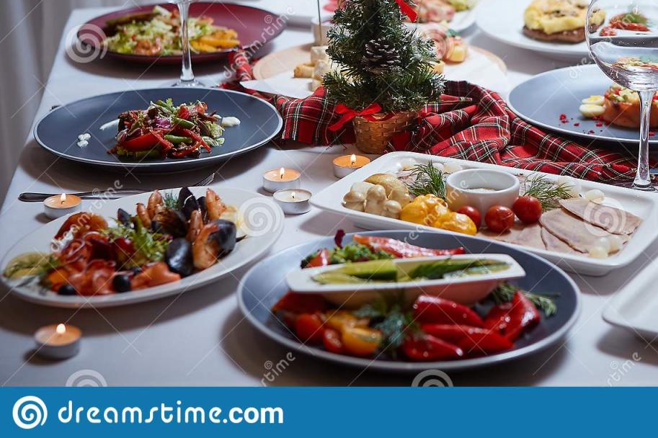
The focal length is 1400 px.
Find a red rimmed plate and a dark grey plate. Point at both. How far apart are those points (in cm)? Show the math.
Red rimmed plate: pixel (219, 10), depth ≈ 203.3 cm
Dark grey plate: pixel (533, 279), depth ≈ 115.9 cm
Difference across the image ≈ 50.0 cm
Depth difference = 203.3 - 115.9 = 87.4 cm
Distance = √(difference across the image² + depth difference²) = √(50.0² + 87.4²) = 100.7 cm
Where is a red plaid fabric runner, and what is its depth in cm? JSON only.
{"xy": [458, 133], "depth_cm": 148.3}
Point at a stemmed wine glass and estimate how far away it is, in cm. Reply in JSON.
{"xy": [652, 45], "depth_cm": 131.6}
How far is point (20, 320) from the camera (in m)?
1.15
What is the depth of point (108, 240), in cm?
118.7
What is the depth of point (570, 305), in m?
1.12
